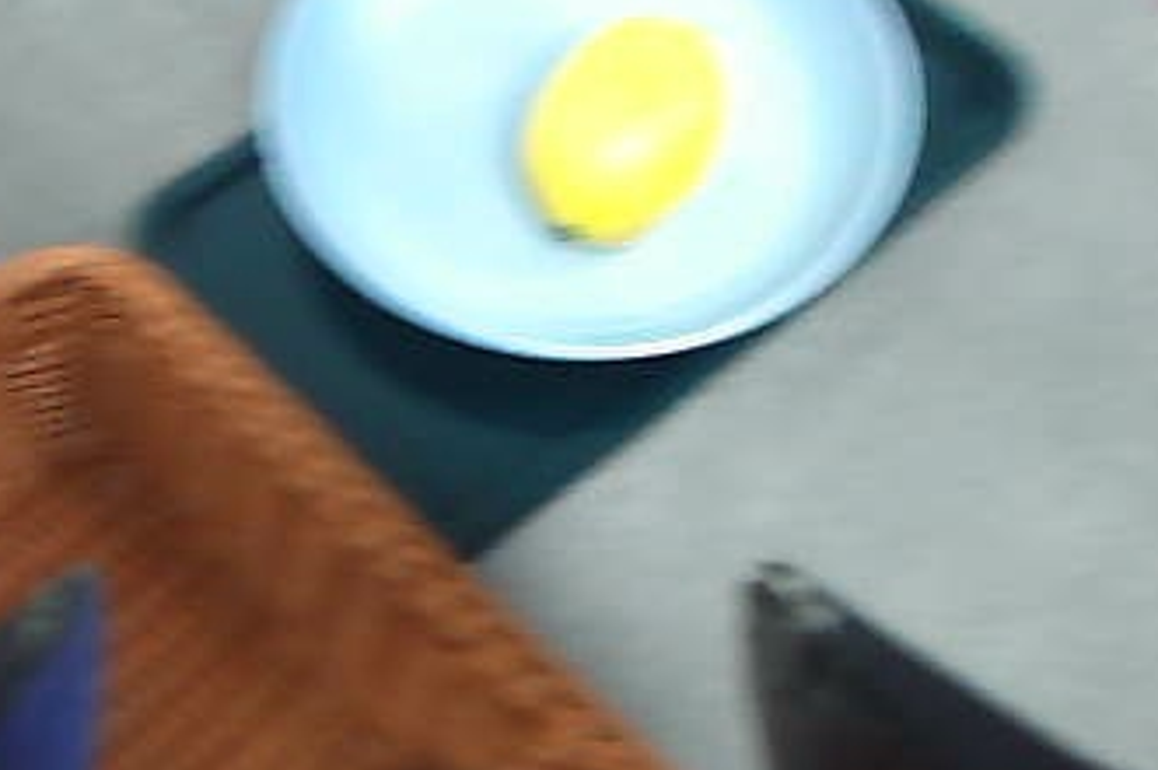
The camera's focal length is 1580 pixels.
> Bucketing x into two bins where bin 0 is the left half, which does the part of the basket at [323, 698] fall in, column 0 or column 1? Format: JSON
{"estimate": "column 0"}
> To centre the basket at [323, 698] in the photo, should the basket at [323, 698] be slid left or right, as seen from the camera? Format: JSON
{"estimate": "right"}
